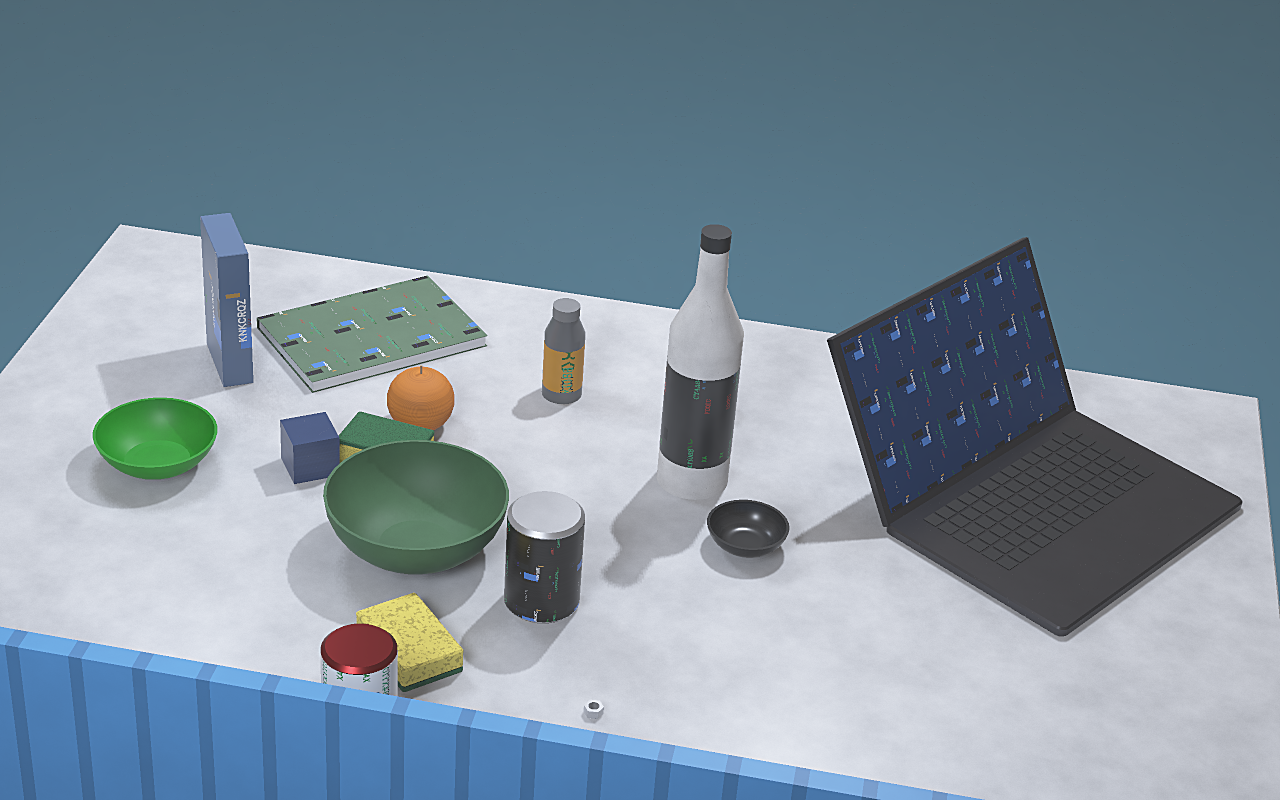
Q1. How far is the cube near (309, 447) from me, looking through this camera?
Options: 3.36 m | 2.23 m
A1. 2.23 m

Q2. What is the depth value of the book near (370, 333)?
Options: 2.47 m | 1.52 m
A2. 2.47 m

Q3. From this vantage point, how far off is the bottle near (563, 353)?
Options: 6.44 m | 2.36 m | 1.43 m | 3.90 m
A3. 2.36 m

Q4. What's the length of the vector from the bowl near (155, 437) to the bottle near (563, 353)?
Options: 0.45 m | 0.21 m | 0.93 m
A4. 0.45 m

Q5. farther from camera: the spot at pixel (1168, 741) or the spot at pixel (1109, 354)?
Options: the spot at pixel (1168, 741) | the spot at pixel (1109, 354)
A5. the spot at pixel (1109, 354)

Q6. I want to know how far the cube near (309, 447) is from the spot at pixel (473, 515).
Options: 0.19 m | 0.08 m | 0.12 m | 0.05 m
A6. 0.19 m

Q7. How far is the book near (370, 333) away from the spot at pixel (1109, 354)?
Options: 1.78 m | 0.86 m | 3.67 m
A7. 1.78 m

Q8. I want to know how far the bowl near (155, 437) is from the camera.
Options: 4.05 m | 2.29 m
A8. 2.29 m

